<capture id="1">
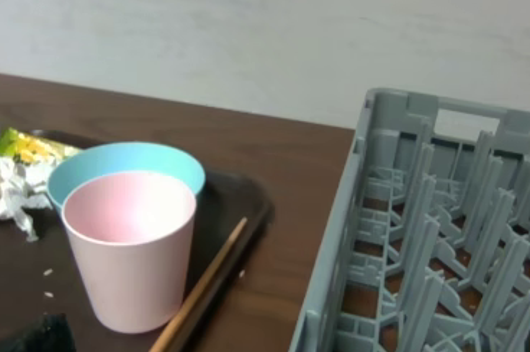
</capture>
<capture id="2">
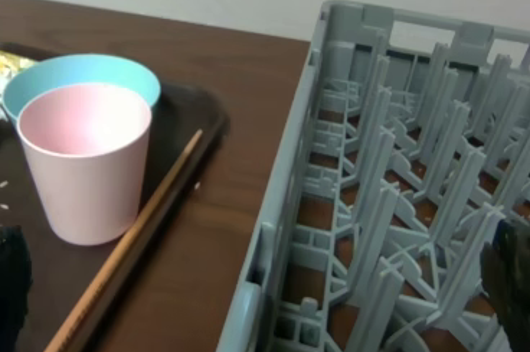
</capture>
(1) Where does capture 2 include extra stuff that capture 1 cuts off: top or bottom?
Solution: bottom
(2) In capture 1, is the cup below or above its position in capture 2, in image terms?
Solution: below
